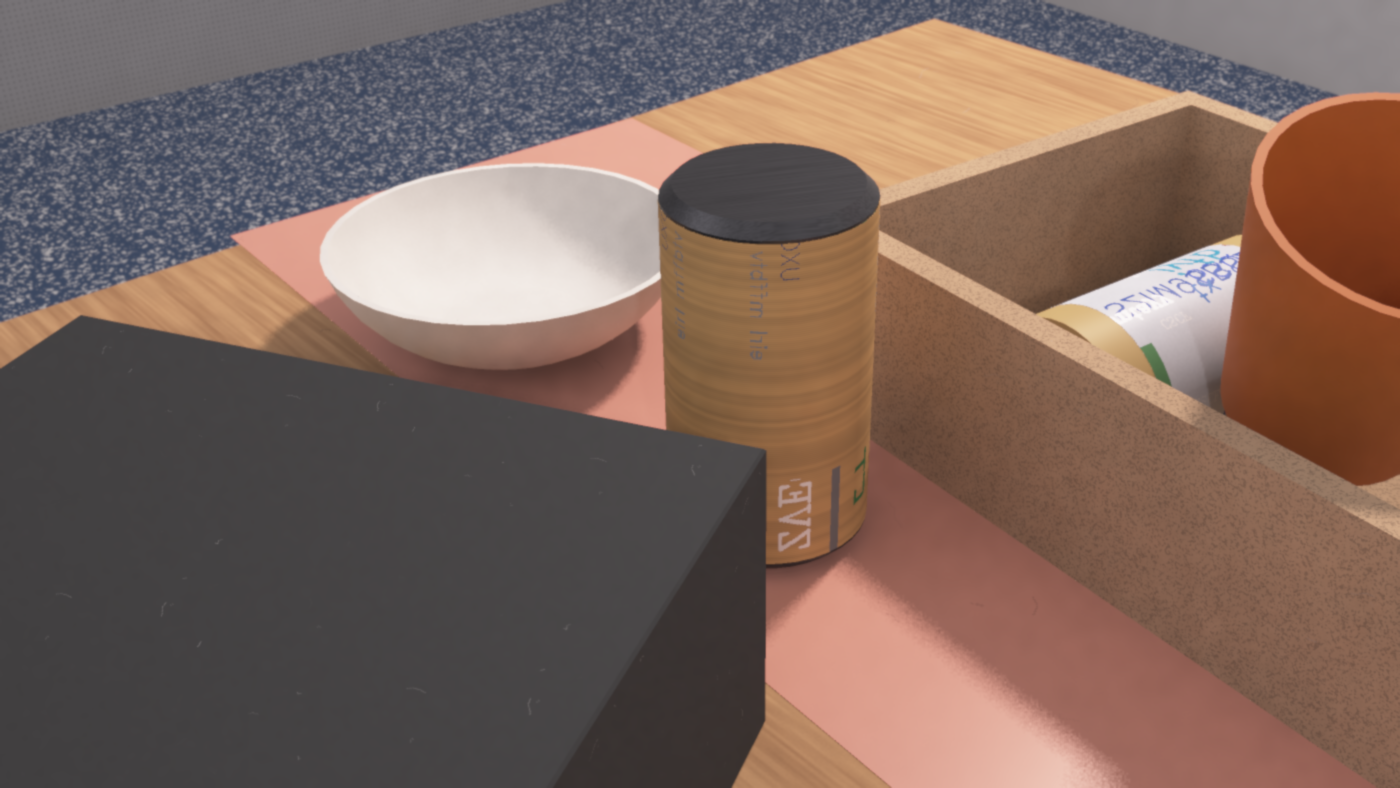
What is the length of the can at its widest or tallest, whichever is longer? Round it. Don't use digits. Five inches.
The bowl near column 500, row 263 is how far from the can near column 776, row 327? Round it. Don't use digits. Ten inches.
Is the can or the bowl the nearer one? The can.
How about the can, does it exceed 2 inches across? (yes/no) Yes.
